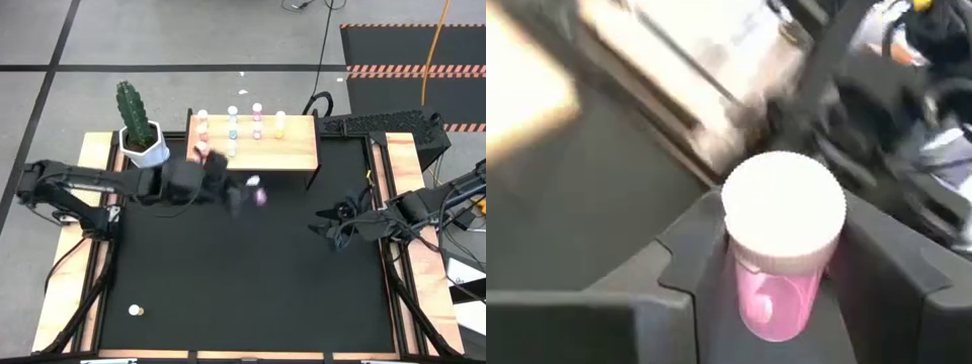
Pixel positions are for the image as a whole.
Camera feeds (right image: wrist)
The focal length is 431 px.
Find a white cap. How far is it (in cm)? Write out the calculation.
Position in the image: (783, 207)
Opposite edges: (726, 212), (844, 212)
Span in pixels = 844 - 726 = 118 px
Actual span ≈ 2.5 cm
Depth = focal length · actual span / span in pixels = 431 · 2.5 / 118 = 9.1 cm
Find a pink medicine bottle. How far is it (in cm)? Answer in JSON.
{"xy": [776, 292], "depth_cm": 9.4}
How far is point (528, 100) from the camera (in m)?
0.319
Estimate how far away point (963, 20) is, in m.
0.344
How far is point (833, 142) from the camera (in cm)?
33.2
